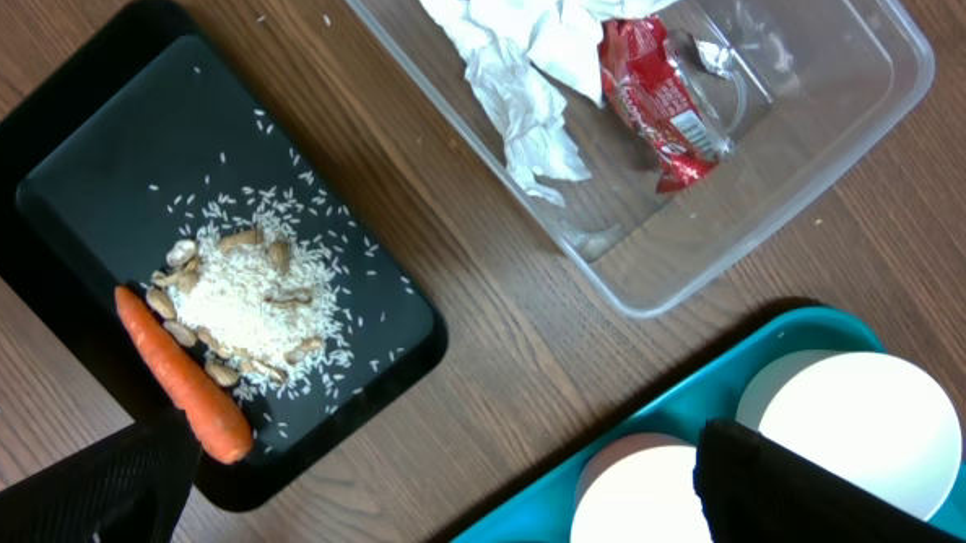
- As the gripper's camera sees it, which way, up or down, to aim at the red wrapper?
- Up.
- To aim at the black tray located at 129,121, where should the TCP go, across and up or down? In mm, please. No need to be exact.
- 201 mm to the left, then 1 mm up.
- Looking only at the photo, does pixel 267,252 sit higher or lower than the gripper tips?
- Higher.
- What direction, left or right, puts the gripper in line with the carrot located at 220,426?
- Left.
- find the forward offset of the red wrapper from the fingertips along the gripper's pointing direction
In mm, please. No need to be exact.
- Approx. 247 mm.
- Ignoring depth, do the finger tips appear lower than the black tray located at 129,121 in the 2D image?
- Yes.
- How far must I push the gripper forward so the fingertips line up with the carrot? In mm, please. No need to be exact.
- Approx. 174 mm.
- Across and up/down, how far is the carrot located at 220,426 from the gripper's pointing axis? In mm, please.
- 141 mm to the left, then 169 mm down.
